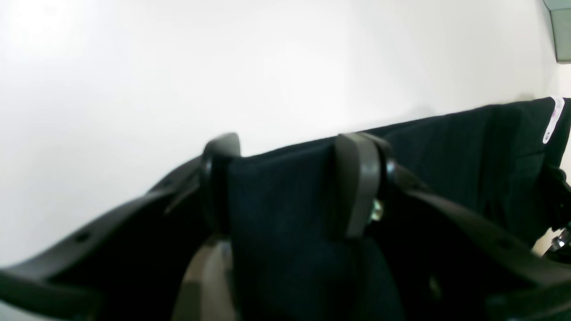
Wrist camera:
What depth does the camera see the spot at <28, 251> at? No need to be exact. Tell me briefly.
Maybe 3 in.

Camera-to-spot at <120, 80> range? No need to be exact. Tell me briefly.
I'd say 3 in.

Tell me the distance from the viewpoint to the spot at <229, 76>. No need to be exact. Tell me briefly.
It's 4 in away.

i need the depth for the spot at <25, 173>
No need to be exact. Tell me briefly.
3 in or so.

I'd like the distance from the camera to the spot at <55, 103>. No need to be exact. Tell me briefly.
The depth is 3 in.

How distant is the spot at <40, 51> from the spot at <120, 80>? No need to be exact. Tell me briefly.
Approximately 1 in.

